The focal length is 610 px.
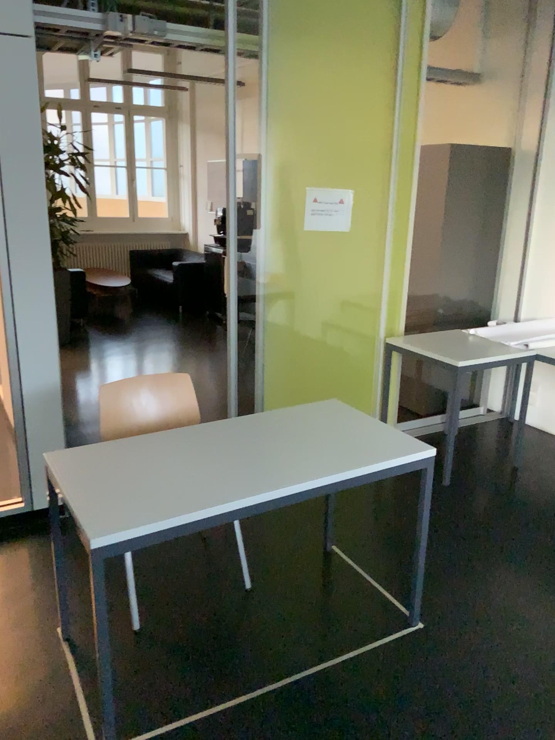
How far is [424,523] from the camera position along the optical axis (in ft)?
7.43

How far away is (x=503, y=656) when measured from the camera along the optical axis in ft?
7.15

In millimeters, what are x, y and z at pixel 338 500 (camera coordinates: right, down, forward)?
(331, 740, 3291)

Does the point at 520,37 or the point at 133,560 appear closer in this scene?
the point at 133,560

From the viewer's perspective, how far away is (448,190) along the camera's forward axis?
13.5 ft

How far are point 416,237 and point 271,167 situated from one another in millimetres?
1460

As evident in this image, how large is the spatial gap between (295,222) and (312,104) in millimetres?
616

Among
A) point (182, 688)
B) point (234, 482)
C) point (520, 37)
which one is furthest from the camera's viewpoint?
point (520, 37)

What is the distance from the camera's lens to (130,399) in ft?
8.28

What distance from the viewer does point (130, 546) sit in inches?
64.1

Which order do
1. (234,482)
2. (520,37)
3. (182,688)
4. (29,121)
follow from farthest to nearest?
(520,37) → (29,121) → (182,688) → (234,482)

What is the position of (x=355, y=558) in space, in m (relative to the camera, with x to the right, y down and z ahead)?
(0.35, 0.87, 2.74)

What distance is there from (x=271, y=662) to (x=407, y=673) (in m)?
0.47

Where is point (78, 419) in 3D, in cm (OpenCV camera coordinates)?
(-141, 41, 436)

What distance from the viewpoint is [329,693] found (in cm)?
201

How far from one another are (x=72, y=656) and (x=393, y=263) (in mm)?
2657

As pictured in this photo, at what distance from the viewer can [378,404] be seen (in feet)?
13.0

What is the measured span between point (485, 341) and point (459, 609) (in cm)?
184

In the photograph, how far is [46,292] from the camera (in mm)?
2787

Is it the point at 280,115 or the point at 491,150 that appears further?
the point at 491,150

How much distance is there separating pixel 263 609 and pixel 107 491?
3.13ft

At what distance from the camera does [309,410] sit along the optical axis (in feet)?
8.20

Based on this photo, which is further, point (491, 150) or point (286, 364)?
point (491, 150)
